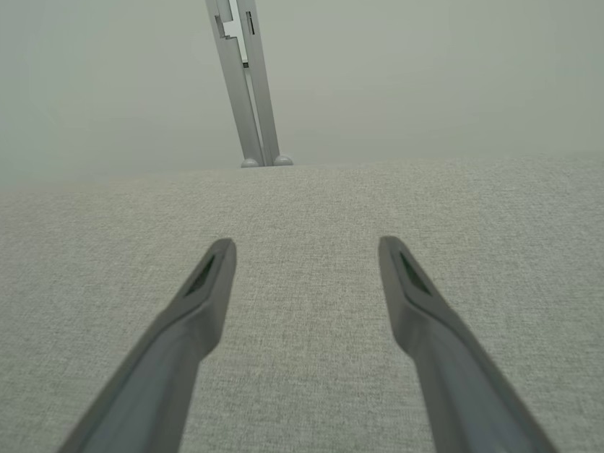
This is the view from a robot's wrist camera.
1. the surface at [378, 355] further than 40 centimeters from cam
Nope
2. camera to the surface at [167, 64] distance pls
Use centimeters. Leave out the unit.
64.1
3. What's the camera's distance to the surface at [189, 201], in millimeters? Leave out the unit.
344
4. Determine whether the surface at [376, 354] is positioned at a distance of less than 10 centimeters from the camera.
Nope
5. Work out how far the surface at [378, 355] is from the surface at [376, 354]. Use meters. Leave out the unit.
0.001
